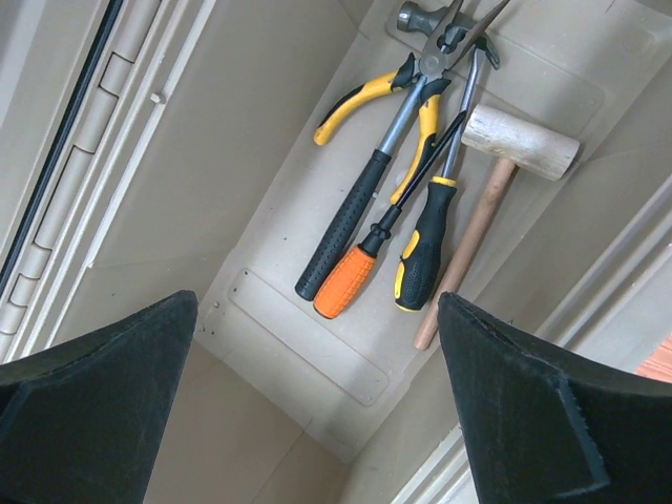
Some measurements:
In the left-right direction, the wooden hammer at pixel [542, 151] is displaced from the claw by 6 inches right.
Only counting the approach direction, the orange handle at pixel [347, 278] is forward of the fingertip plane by 4 inches.
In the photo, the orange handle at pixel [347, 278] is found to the right of the gripper.
